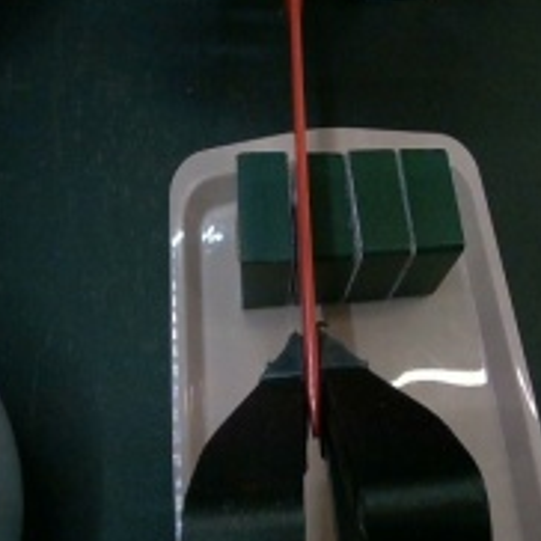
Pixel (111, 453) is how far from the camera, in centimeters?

I'd say 17.9 cm.

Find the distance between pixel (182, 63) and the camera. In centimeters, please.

Its depth is about 23.3 cm.

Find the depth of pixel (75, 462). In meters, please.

Around 0.178 m.

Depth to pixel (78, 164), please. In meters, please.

0.214 m or so.

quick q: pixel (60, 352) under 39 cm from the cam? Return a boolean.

True

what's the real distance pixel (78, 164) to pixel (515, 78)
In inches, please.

Around 8.8 in, point to point.

